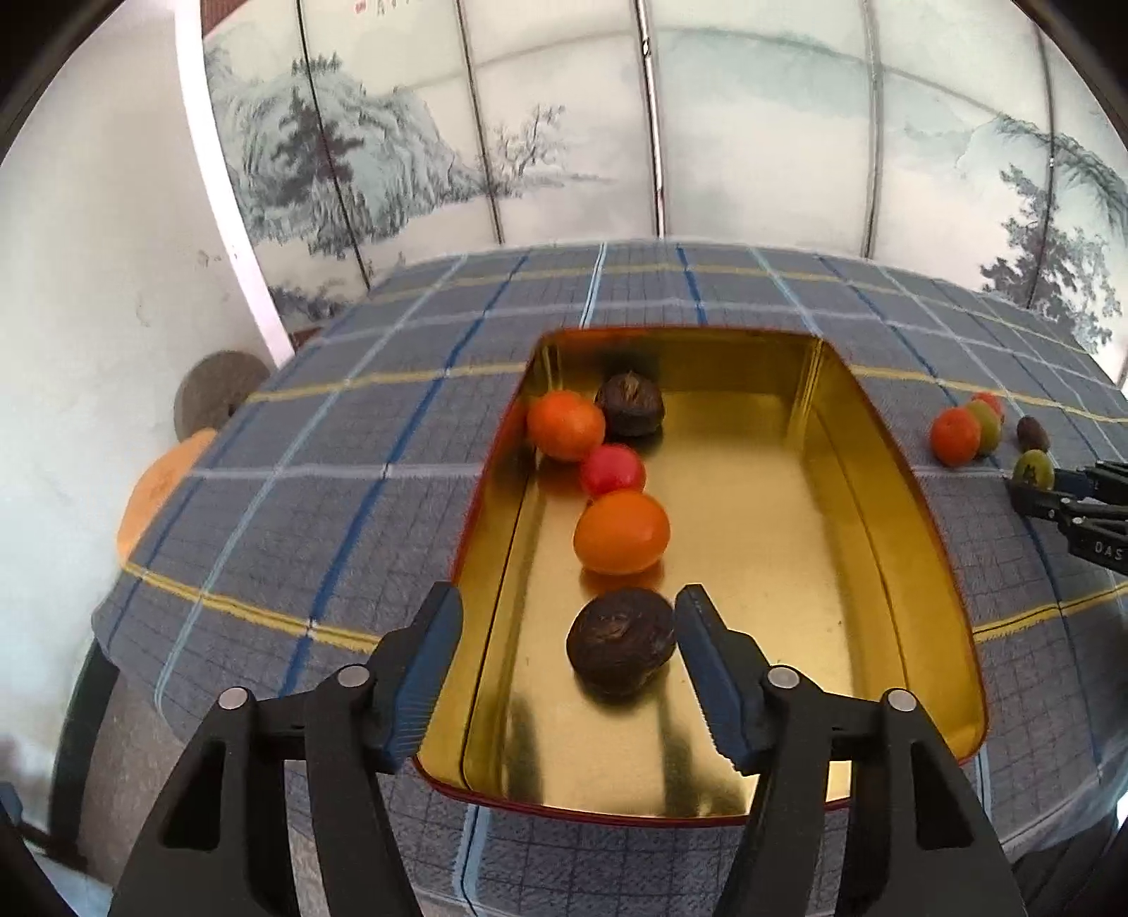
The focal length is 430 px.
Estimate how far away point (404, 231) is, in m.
1.084
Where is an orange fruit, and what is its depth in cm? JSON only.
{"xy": [620, 536], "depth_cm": 16.3}
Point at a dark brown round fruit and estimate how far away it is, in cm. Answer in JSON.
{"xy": [620, 638], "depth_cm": 13.3}
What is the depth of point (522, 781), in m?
0.126
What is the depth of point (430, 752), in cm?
10.1
